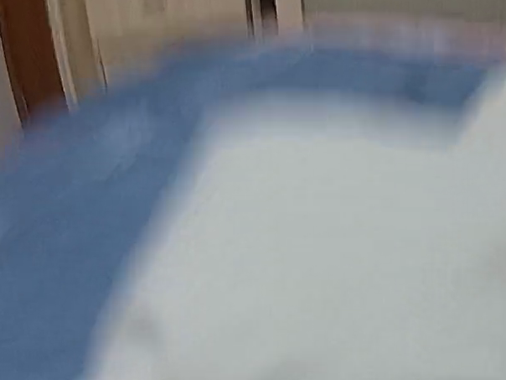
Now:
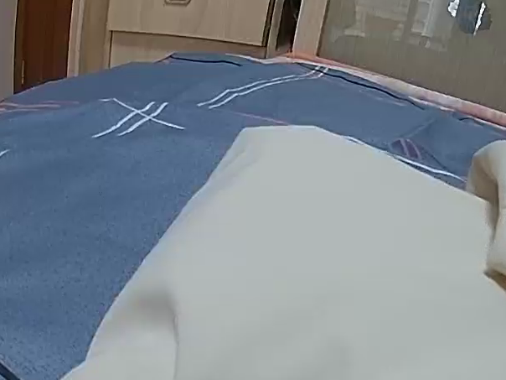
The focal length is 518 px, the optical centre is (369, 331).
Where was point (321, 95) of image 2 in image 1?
[310, 62]
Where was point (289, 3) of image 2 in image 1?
out of view
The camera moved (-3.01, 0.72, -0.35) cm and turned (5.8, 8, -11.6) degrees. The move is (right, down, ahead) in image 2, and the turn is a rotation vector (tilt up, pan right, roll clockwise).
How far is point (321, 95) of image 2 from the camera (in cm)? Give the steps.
Same point in image 1: (310, 62)
Lens distortion: too large to triangulate
Depth by eye: about 59.1 cm
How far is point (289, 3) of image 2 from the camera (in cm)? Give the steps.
Same point in image 1: out of view, so can't triangulate
Depth by eye: about 92.9 cm
